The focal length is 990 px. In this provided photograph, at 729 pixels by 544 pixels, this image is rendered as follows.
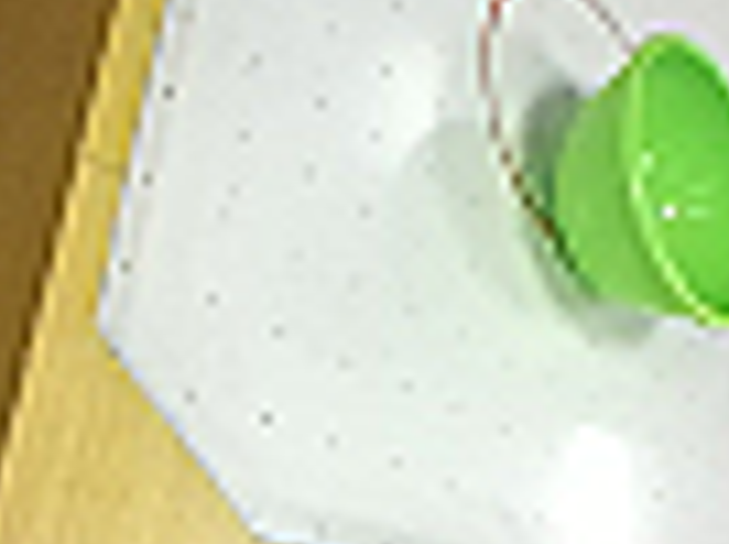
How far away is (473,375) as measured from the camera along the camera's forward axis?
35.0cm

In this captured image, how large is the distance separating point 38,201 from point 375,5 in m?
0.151

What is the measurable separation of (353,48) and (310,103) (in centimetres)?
3.2

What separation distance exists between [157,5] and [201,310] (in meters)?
0.083

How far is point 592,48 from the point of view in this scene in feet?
1.487

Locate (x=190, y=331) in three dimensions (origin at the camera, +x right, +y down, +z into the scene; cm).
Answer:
(-4.8, 1.7, 27.2)

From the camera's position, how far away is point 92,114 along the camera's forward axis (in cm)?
25.2

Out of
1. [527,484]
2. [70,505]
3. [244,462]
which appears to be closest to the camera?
[70,505]

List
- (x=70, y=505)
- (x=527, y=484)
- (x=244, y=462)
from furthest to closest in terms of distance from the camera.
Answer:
(x=527, y=484) → (x=244, y=462) → (x=70, y=505)

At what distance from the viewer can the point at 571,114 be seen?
0.428 meters

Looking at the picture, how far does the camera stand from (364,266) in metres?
0.323

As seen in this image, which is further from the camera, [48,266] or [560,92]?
[560,92]

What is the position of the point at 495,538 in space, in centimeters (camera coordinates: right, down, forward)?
(4.6, 9.4, 34.2)

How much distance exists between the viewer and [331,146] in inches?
12.77

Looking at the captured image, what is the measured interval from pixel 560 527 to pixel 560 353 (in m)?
0.068

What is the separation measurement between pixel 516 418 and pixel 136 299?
16.2 centimetres

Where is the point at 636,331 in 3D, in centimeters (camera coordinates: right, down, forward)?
(11.9, 2.7, 43.0)

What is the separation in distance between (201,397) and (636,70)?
0.663ft

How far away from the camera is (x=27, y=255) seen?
0.247 m

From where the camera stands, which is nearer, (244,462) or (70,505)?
(70,505)

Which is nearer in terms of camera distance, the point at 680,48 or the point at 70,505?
the point at 70,505

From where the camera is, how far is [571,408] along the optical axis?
15.39 inches

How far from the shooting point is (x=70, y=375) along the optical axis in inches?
9.13
